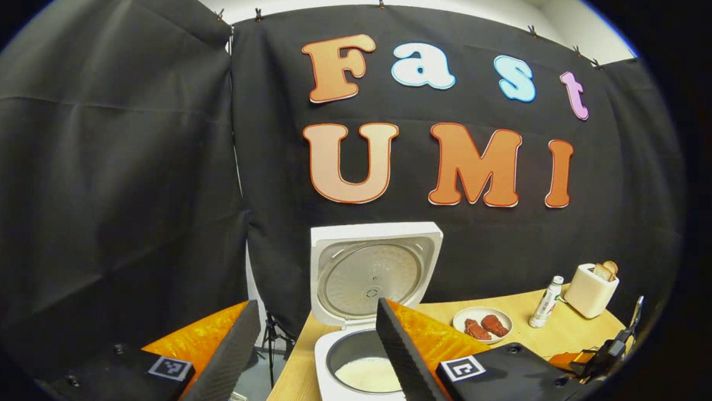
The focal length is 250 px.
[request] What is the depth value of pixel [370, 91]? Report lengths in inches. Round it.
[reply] Close to 32 inches.
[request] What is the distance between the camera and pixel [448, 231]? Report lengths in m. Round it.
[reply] Approximately 0.85 meters.
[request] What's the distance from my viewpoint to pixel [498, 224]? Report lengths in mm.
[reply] The depth is 823 millimeters.
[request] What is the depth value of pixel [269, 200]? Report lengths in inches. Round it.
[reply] Approximately 36 inches.
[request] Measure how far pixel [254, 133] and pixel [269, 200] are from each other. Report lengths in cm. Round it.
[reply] The distance is about 31 centimeters.
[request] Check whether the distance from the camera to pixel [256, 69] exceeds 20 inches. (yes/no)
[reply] Yes
